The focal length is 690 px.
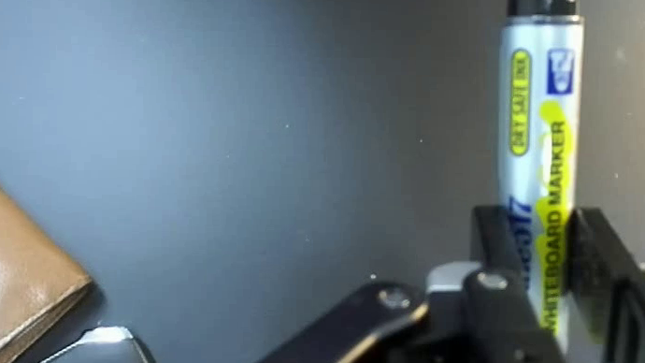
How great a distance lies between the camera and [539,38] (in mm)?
151

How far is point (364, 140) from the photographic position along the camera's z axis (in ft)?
1.146

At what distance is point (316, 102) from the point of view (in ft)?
1.159

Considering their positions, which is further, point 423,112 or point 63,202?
point 423,112

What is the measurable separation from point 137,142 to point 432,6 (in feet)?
0.558

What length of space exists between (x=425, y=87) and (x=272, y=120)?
0.082 meters

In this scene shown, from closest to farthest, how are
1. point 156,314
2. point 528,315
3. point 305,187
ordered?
1. point 528,315
2. point 156,314
3. point 305,187

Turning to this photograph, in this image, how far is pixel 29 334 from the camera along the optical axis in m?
0.296

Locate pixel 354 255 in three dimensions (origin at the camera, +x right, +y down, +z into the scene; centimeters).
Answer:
(1.6, 3.6, 33.2)

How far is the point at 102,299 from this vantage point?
0.320 m

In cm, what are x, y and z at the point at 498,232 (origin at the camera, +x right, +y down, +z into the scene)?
(3.9, 1.1, 14.8)

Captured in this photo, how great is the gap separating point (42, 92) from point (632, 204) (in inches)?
11.84

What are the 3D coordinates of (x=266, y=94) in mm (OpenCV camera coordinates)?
(-27, -44, 352)

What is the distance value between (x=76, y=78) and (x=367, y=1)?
0.496 feet

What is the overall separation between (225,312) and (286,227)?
0.048 meters

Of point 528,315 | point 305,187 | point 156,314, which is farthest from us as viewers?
point 305,187

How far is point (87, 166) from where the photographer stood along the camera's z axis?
0.336 meters

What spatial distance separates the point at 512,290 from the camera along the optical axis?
0.122 metres

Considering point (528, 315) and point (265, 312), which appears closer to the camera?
point (528, 315)

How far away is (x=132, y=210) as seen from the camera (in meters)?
0.331

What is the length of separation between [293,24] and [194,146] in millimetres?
83

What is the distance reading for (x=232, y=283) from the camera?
1.065 feet

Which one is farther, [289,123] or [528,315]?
[289,123]
